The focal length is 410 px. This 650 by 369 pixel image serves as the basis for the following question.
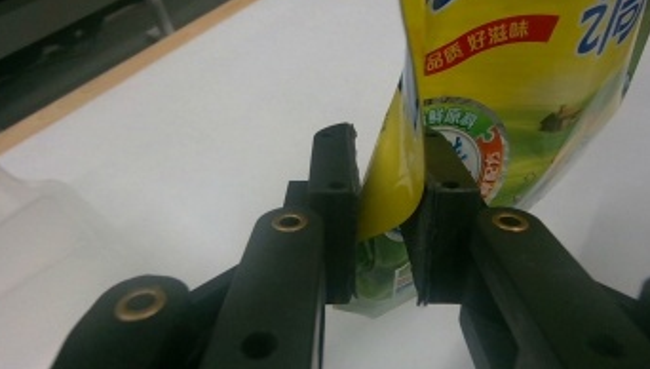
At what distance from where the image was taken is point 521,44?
3.67 inches

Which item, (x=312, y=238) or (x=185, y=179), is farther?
(x=185, y=179)

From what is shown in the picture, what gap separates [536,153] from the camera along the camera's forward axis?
12.1 cm

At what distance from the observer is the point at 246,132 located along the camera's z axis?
338 mm

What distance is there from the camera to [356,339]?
21.4cm

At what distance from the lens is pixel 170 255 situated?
0.867ft

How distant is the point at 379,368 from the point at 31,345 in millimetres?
188

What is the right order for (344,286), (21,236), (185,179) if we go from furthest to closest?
1. (185,179)
2. (21,236)
3. (344,286)

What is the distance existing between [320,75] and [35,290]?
10.51 inches

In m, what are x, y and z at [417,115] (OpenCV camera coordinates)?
(0.018, -0.014, 0.081)

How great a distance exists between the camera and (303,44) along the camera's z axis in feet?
1.39

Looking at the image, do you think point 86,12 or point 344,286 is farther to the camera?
point 86,12

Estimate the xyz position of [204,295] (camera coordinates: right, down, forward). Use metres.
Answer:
(-0.019, 0.018, 0.068)

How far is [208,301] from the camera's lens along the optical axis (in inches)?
2.65

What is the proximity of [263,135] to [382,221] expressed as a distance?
0.827 ft

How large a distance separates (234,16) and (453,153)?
458mm

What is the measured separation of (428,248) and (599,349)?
0.121 ft

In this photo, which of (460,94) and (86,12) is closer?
(460,94)

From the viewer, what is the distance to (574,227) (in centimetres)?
24.0

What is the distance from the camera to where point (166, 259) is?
0.26 m

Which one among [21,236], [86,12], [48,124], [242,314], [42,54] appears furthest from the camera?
[42,54]

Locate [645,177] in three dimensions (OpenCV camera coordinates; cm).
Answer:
(21.0, -0.4, 25.7)

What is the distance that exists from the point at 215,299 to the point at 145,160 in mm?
289
